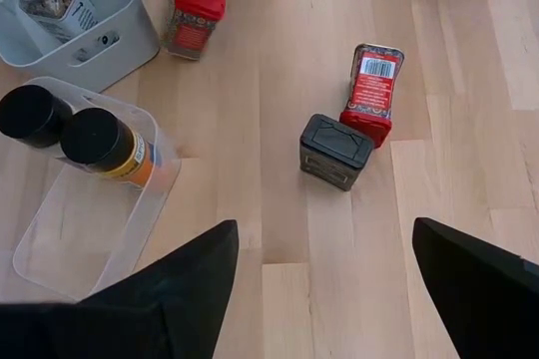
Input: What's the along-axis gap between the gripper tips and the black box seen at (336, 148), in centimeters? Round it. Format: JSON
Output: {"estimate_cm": 16}
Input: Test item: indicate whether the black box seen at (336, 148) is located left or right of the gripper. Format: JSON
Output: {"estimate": "right"}
